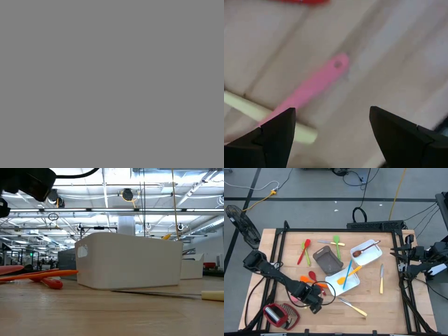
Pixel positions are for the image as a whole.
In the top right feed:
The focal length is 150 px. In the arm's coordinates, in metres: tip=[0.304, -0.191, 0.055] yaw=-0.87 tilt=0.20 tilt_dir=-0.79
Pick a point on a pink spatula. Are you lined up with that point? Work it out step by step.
Pink spatula: at (312, 87)
Where the gripper would land: (316, 86)
Gap right in the picture ≈ -0.005 m
Gap up in the picture ≈ -0.001 m
Picture right, in the arm's axes = (cos(yaw), sin(yaw)) = (cos(-0.87), sin(-0.87)) = (0.645, -0.764)
Picture up, in the arm's axes = (-sin(yaw), cos(yaw)) = (0.764, 0.645)
Move = gap right × picture right + gap up × picture up = -0.005 × (0.645, -0.764) + (-0.001) × (0.764, 0.645) = (-0.004, 0.003) m
Goal = tip + move = (0.304, -0.191) + (-0.004, 0.003) = (0.300, -0.188) m
Length of the move = √((-0.004)² + 0.003²) = 0.005 m
Lined up (within 0.02 m)? 0.005 < 0.02, so yes
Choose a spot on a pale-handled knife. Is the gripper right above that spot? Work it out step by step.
Pale-handled knife: at (237, 103)
Where the gripper would land: (316, 86)
Gap right in the picture ≈ -0.084 m
Gap up in the picture ≈ -0.016 m
Picture right, in the arm's axes = (cos(yaw), sin(yaw)) = (cos(-0.87), sin(-0.87)) = (0.645, -0.764)
Picture up, in the arm's axes = (-sin(yaw), cos(yaw)) = (0.764, 0.645)
Move = gap right × picture right + gap up × picture up = -0.084 × (0.645, -0.764) + (-0.016) × (0.764, 0.645) = (-0.066, 0.054) m
Goal = tip + move = (0.304, -0.191) + (-0.066, 0.054) = (0.238, -0.137) m
Length of the move = √((-0.066)² + 0.054²) = 0.085 m
Lined up (within 0.02 m)? 0.085 ≥ 0.02, so no
